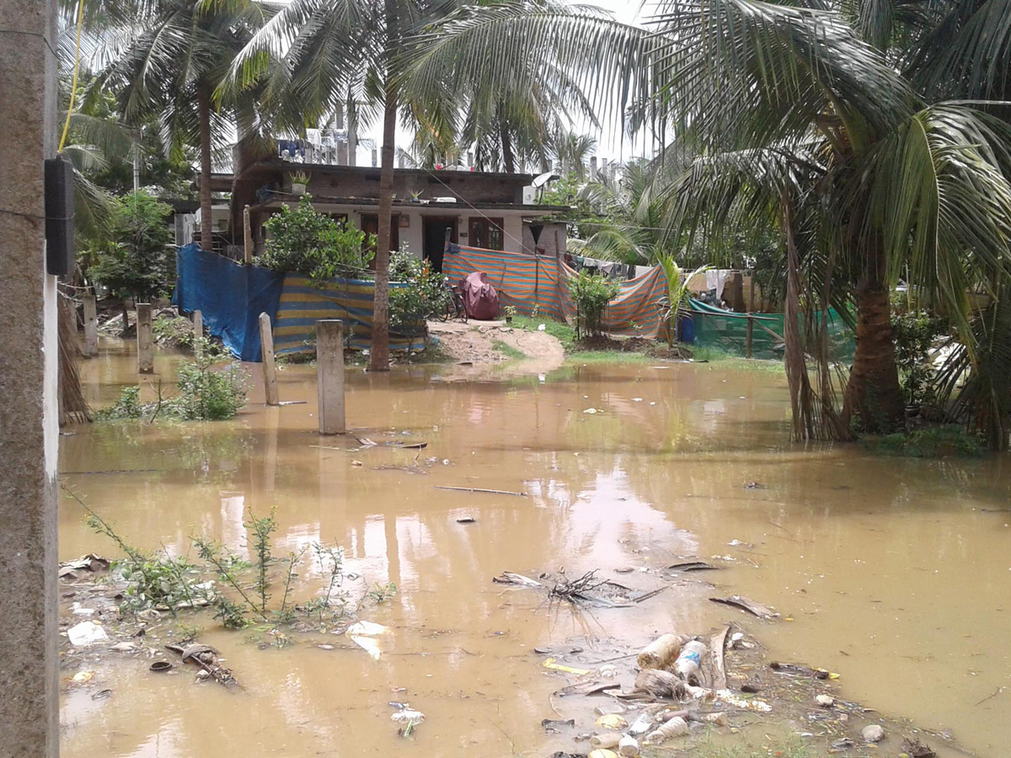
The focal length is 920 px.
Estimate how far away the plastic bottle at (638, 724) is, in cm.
374.2
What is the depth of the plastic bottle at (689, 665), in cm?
427.0
